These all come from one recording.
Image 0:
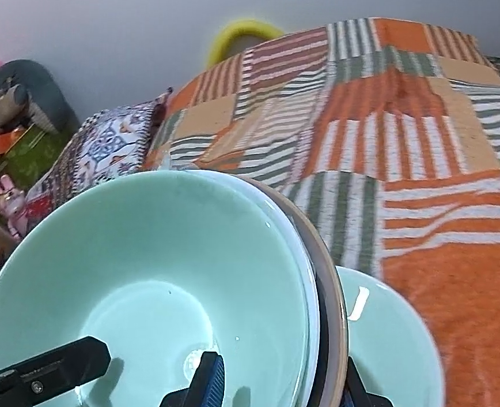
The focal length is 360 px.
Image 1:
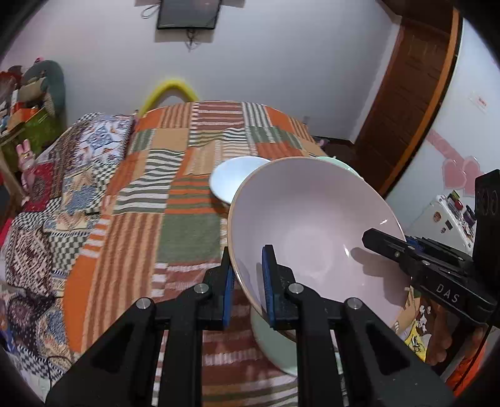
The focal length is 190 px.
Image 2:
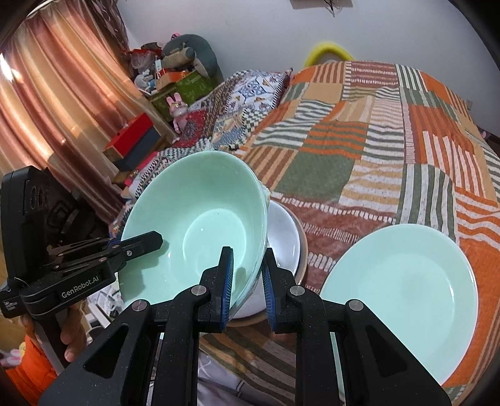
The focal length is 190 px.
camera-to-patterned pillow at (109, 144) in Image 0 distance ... 31.6 in.
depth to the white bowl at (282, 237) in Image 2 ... 7.6 in.
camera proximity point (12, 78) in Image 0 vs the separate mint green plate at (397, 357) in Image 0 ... The separate mint green plate at (397, 357) in Image 0.
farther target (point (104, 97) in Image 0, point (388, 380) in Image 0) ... Point (104, 97) in Image 0.
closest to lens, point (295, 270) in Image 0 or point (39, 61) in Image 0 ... Point (295, 270) in Image 0.
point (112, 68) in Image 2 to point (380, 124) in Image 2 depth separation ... 28.3 in.
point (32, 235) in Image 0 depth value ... 5.8 in.
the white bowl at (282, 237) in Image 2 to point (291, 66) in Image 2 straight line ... 59.0 in.
